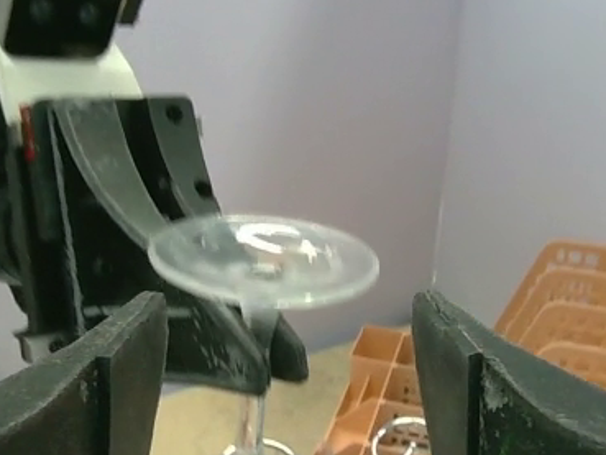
more remote of point (x=128, y=321) and point (x=472, y=69): point (x=472, y=69)
depth of point (x=436, y=286) (m): 1.196
deeper object, point (x=243, y=35) vs point (x=439, y=381): point (x=243, y=35)
sensor-to-point (x=587, y=234) distance (m): 0.858
depth reading for point (x=590, y=303) (m): 0.760
